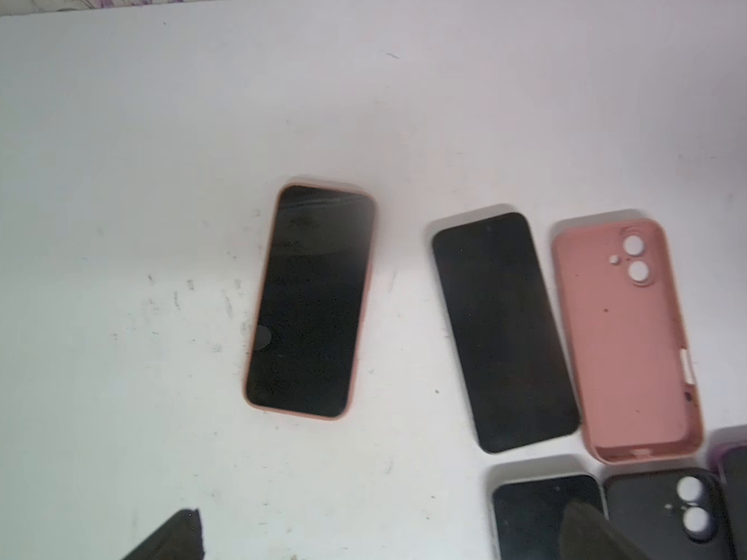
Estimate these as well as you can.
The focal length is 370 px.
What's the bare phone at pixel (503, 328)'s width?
About 6.9 cm across.
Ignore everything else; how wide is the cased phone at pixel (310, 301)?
7.0 cm
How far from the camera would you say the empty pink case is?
About 25.7 cm.
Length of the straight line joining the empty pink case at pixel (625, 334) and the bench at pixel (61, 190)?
Approximately 42.4 cm.
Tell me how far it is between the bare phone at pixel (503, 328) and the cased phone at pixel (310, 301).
The distance is about 13.3 cm.
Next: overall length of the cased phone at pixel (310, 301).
Roughly 14.9 cm at its longest.
